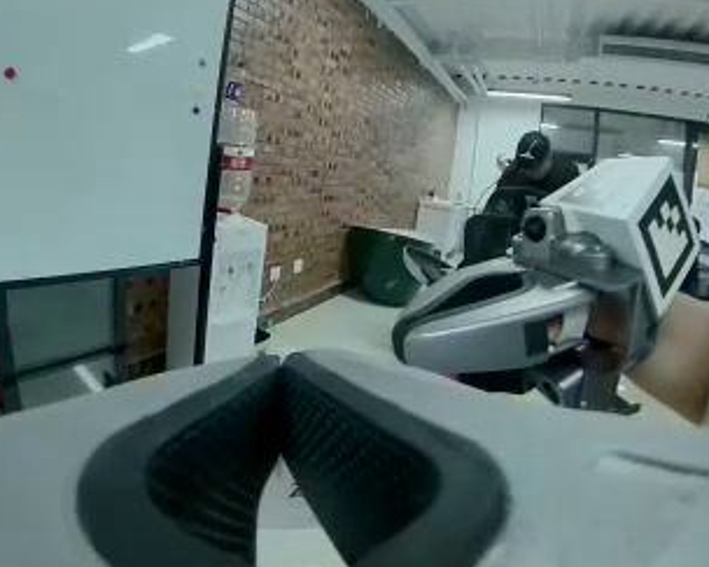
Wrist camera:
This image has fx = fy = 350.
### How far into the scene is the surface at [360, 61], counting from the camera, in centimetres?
246.8 centimetres.

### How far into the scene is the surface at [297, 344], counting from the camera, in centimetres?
226.4 centimetres.

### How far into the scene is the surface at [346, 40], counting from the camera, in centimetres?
221.0 centimetres.

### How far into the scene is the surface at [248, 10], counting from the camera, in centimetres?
137.5 centimetres.

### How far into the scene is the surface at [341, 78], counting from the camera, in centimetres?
229.4 centimetres.

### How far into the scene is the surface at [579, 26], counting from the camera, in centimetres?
288.5 centimetres.

